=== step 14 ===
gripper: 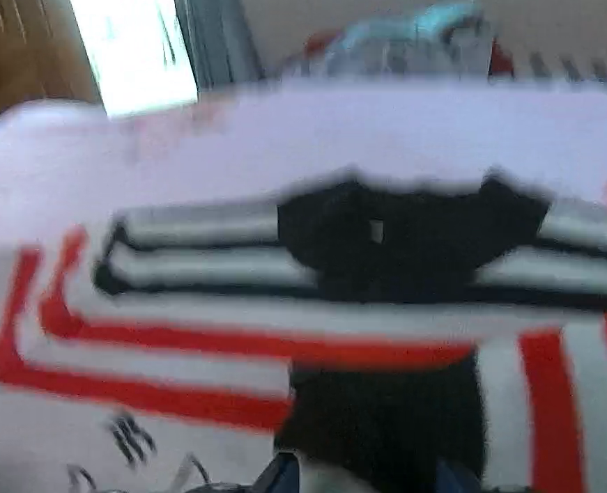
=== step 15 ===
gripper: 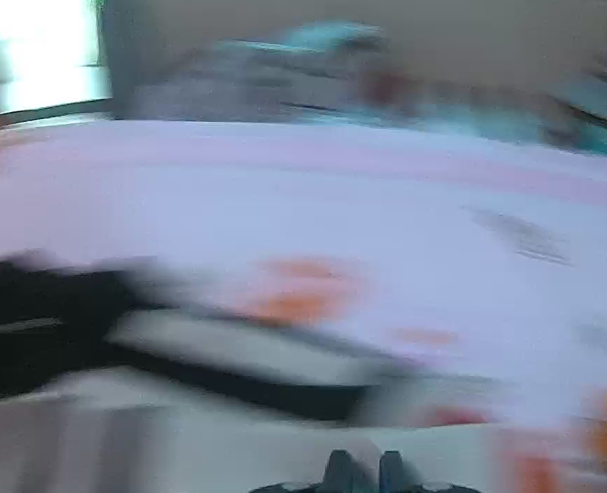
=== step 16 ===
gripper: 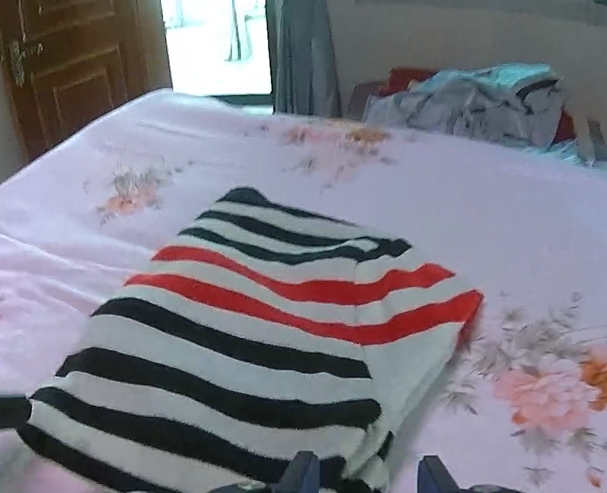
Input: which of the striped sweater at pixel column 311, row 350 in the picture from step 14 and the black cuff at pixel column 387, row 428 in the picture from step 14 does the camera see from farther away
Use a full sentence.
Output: Of the striped sweater at pixel column 311, row 350 in the picture from step 14 and the black cuff at pixel column 387, row 428 in the picture from step 14, the one sitting further away is the striped sweater.
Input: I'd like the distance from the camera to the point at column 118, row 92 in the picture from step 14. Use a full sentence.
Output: The camera is separated from the point at column 118, row 92 in the picture from step 14 by 342.0 centimeters.
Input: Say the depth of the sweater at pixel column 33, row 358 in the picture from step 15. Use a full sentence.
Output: Along the camera's viewing axis, the sweater at pixel column 33, row 358 in the picture from step 15 is 23.2 centimeters out.
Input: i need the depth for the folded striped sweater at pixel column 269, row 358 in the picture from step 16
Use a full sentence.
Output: The distance from the camera to the folded striped sweater at pixel column 269, row 358 in the picture from step 16 is 29.0 centimeters.
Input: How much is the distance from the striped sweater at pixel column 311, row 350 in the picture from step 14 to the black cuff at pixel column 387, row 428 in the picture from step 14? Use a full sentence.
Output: Measured in 3D, the distance from the striped sweater at pixel column 311, row 350 in the picture from step 14 to the black cuff at pixel column 387, row 428 in the picture from step 14 is 7.1 centimeters.
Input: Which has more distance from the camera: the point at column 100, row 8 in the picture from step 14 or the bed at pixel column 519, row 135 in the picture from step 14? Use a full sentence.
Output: From the camera's viewpoint, the farther of the bed at pixel column 519, row 135 in the picture from step 14 and the point at column 100, row 8 in the picture from step 14 is the point at column 100, row 8 in the picture from step 14.
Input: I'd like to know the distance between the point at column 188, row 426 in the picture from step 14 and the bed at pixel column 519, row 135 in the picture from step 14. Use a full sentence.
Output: The vector from the point at column 188, row 426 in the picture from step 14 to the bed at pixel column 519, row 135 in the picture from step 14 has a length of 30.6 centimeters.
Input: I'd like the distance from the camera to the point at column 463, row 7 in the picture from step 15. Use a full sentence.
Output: The photo places the point at column 463, row 7 in the picture from step 15 at a depth of 152.1 centimeters.
